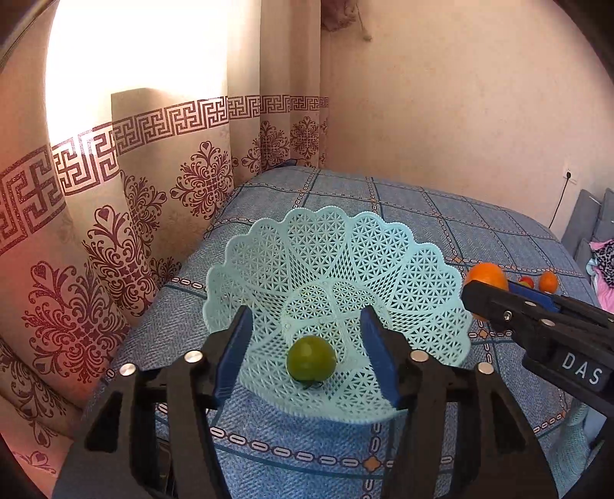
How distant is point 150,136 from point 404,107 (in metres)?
1.034

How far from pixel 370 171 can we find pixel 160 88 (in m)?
1.022

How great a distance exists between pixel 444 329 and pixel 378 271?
10.1 cm

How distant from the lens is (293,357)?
148 mm

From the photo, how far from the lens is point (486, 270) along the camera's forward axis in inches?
4.55

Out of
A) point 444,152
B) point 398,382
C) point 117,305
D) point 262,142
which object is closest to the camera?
point 398,382

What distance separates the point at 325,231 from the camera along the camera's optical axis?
0.261m

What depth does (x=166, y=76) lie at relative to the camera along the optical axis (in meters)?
0.227

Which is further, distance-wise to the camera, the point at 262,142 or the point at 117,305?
the point at 262,142

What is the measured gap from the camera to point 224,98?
0.992ft

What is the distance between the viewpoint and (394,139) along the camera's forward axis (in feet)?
3.173

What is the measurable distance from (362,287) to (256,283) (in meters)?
0.109

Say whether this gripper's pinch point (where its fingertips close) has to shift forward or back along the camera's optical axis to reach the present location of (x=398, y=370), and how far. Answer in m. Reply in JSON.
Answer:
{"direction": "back", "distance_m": 0.061}

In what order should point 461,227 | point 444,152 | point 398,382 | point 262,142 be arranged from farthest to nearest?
point 444,152 > point 262,142 > point 461,227 > point 398,382

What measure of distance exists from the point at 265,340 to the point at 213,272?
0.068 metres

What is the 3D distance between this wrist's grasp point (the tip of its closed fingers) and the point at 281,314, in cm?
8.6

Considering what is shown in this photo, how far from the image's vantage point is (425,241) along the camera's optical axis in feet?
1.044

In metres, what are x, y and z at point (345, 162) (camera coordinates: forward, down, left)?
(1.096, -0.439, -0.202)

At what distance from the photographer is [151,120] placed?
0.253 meters

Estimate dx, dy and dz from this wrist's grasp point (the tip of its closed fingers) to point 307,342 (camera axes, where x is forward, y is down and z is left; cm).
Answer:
(2.0, 2.6, -0.2)

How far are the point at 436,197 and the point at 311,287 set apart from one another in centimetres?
40.4

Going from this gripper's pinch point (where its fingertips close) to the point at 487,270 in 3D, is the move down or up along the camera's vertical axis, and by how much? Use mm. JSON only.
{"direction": "up", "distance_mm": 23}

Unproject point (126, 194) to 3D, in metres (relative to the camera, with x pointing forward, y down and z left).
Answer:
(0.254, -0.081, 0.249)

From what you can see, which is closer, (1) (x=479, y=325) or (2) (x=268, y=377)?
(2) (x=268, y=377)

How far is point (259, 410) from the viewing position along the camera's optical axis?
0.463ft

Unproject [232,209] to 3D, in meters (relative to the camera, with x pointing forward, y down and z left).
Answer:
(0.353, -0.066, 0.113)

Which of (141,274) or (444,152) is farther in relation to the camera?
(444,152)
